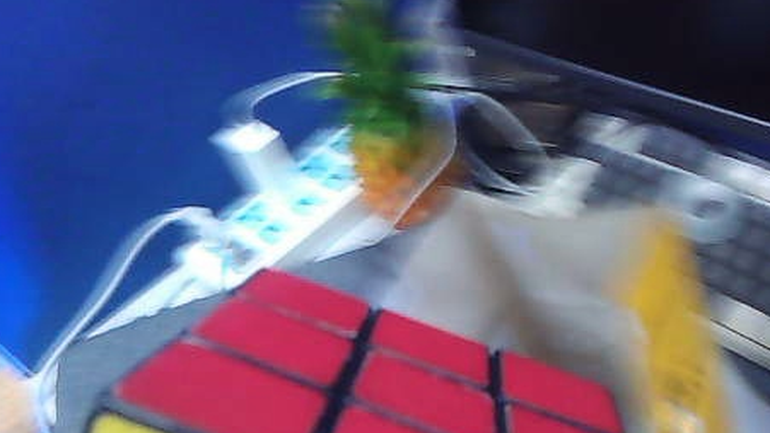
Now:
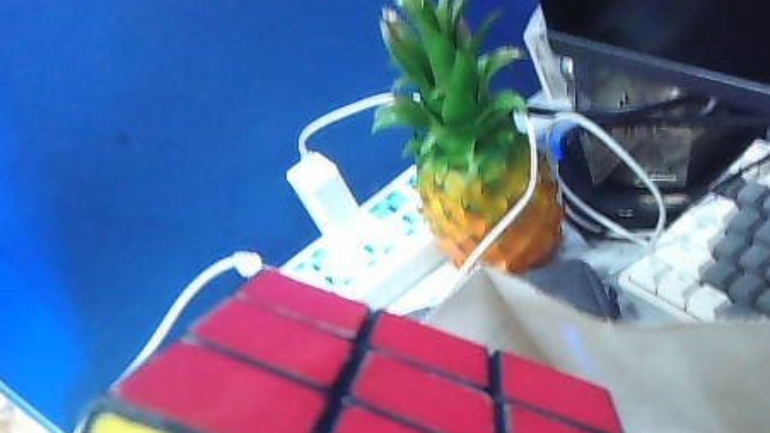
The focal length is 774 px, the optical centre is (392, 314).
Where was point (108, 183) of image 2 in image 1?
[81, 143]
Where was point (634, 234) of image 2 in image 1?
[522, 188]
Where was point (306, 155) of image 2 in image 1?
[250, 123]
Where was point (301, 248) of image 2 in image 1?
[244, 202]
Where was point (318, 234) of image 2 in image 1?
[258, 190]
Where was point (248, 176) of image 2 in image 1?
[199, 139]
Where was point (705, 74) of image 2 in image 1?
[584, 66]
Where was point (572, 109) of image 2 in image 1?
[477, 88]
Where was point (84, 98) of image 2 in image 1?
[64, 67]
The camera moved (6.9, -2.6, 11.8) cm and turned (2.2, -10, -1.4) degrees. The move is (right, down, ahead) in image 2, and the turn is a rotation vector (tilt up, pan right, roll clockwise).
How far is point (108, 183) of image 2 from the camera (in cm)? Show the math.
Same point in image 1: (81, 143)
Lens distortion: small
Without the rotation = (81, 143) rotated by (-2.2, 10, 1.4) degrees = (234, 176)
Disparity in x = 234 − 108 = 126 px
Pixels from centre = 234 − 392 = -158 px
Depth = (focal length × move right − pixels from centre × move ahead) / disparity = (774 × 6.9 − (-158) × 11.8) / 126 = (5340.6 − (-1864.4)) / 126 = 7205 / 126 = 57.2 cm
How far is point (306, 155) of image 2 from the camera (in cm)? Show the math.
Same point in image 1: (250, 123)
Lens distortion: small
Without the rotation = (250, 123) rotated by (-2.2, 10, 1.4) degrees = (391, 155)
Disparity in x = 391 − 306 = 85 px
Pixels from centre = 391 − 392 = -1 px
Depth = (focal length × move right − pixels from centre × move ahead) / disparity = (774 × 6.9 − (-1) × 11.8) / 85 = (5340.6 − (-11.8)) / 85 = 5352.4 / 85 = 63.0 cm
